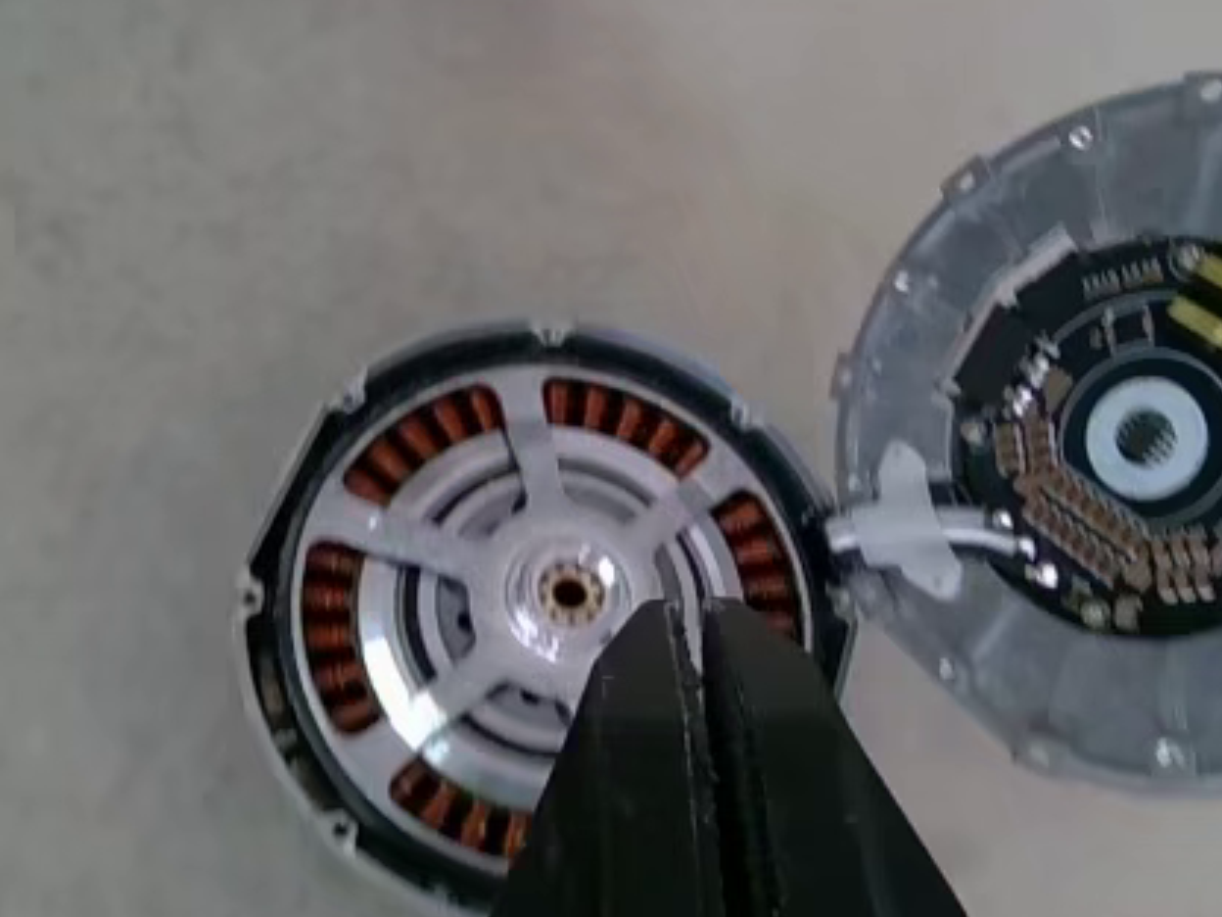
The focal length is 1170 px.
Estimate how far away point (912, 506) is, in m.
0.142
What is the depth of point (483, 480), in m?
0.162
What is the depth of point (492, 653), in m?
0.152
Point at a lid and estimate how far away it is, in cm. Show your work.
Location: (1188, 339)
Endpoints: (1176, 83), (1176, 786)
Size in the image = 786 - 83 = 703 px
True size ≈ 7.4 cm
Distance = focal length · true size / size in the image = 1170 · 7.4 / 703 = 12.3 cm
